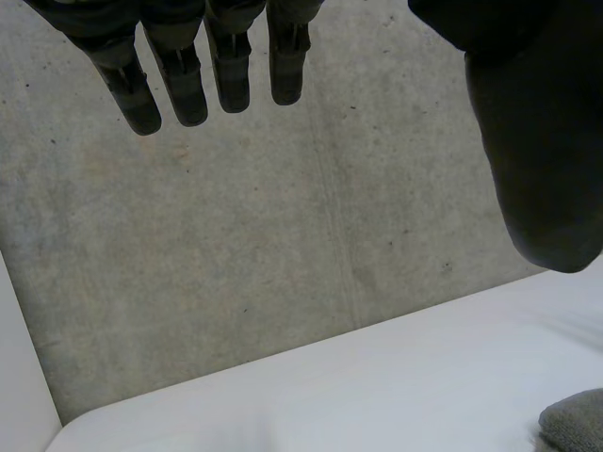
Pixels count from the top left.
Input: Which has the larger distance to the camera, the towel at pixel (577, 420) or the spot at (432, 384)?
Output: The spot at (432, 384), by depth.
